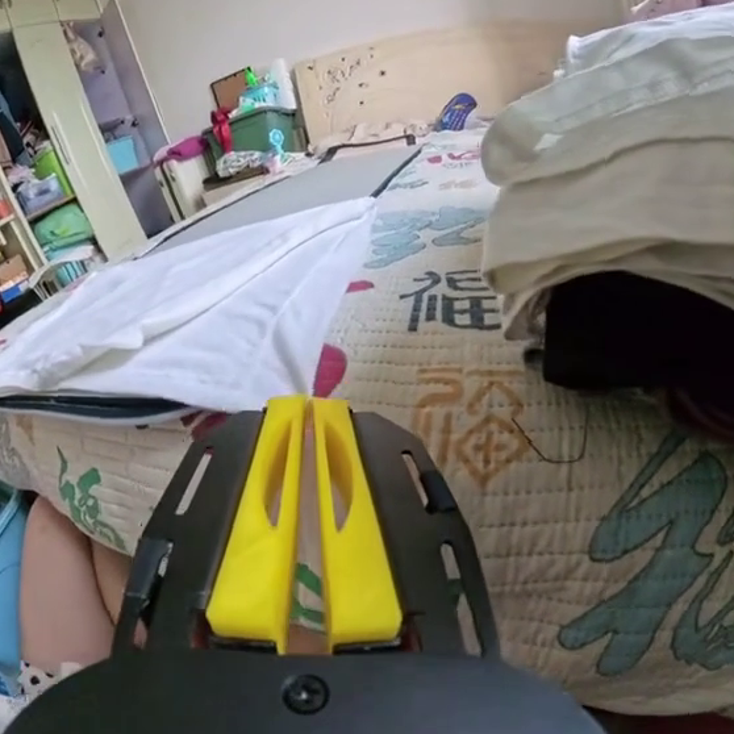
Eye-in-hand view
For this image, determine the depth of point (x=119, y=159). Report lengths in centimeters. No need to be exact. 312 centimeters
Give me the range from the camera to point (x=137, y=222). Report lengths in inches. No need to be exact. 133 inches
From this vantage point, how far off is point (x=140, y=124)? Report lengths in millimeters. 3148 millimeters
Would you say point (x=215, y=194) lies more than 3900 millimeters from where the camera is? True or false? False
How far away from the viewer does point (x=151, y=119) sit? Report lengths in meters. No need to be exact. 3.08 meters
